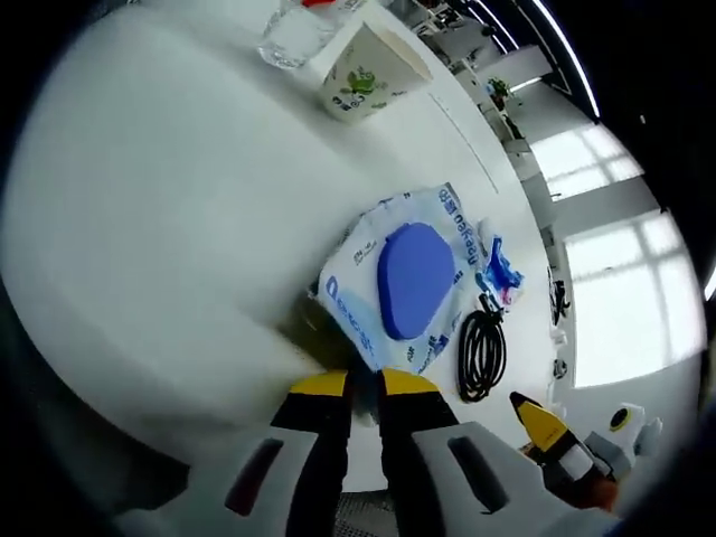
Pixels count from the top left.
1. Give the depth of the wipes pack at (408, 280) relative to the camera.
The wipes pack at (408, 280) sits about 0.171 meters away.
2. For my depth test, please say which of the paper cup at (364, 73) and point (547, 262) is the farther object.
Point (547, 262) is deeper.
3. Where along the depth axis is point (340, 293), counting from the camera?
Roughly 0.130 meters.
4. Can you tell me which is farther away, point (348, 314) or point (448, 153)?
It would be point (448, 153).
